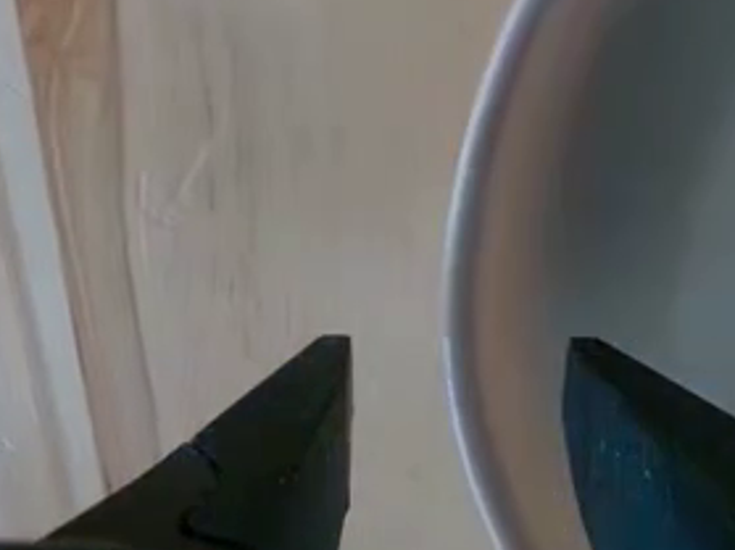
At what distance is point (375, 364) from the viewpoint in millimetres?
141

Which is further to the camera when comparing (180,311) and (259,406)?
(180,311)

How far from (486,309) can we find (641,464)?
1.74 inches

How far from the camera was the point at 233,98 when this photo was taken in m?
0.13

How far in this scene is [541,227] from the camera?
12.0 cm

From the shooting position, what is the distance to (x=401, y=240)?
13.1 centimetres

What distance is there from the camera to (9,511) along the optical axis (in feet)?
0.55

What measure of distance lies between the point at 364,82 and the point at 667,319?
5.8cm

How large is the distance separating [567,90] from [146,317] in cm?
7.8

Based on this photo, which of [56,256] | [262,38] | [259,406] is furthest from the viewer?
[56,256]

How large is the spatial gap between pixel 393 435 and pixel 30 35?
8.6 centimetres

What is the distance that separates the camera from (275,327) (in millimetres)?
141

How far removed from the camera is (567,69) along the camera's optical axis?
109 millimetres

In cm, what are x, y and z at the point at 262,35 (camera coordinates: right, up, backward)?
(-1.5, 3.5, -12.2)

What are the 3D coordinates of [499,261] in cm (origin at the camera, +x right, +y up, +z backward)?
(1.9, 0.2, -12.0)

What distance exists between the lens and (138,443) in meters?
0.15

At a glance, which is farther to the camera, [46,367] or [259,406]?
[46,367]

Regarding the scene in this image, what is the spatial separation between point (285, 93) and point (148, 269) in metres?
0.04

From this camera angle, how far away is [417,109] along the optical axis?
0.402 feet

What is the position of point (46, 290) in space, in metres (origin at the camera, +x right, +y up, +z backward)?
(-0.054, -0.002, -0.145)

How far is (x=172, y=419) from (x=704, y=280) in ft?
0.30

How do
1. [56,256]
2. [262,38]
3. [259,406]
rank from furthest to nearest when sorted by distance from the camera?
[56,256], [262,38], [259,406]

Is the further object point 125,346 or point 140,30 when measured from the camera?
point 125,346
